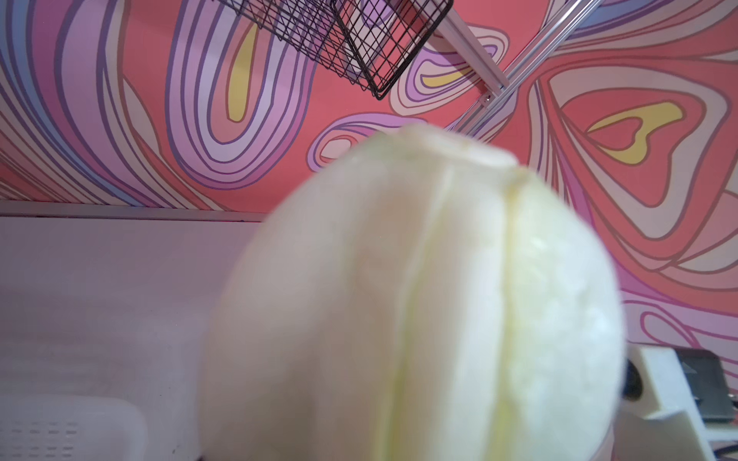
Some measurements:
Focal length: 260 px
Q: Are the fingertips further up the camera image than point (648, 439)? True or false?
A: True.
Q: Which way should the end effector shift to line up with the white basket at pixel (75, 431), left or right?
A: That's left.
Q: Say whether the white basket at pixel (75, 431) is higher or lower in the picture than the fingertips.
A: In the picture, the white basket at pixel (75, 431) appears lower than the fingertips.
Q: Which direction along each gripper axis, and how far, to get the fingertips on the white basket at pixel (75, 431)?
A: You'd move 9.3 in to the left, 5.6 in down and 2.2 in forward.
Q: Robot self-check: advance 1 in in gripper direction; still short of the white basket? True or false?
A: true
